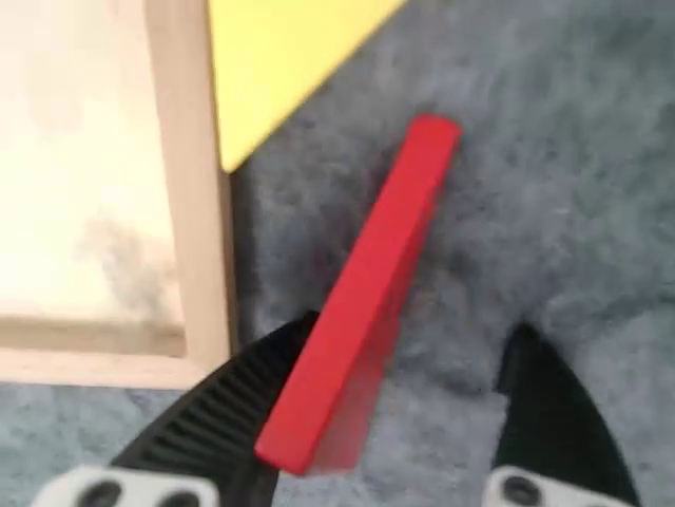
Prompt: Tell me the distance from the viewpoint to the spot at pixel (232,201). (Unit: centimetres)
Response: 10.2 cm

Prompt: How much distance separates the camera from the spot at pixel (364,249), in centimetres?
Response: 8.4 cm

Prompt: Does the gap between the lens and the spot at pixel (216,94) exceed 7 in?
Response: No

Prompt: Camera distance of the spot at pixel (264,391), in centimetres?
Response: 9.5 cm

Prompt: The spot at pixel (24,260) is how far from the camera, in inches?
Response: 4.2 in

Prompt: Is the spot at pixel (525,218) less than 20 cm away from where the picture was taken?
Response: Yes

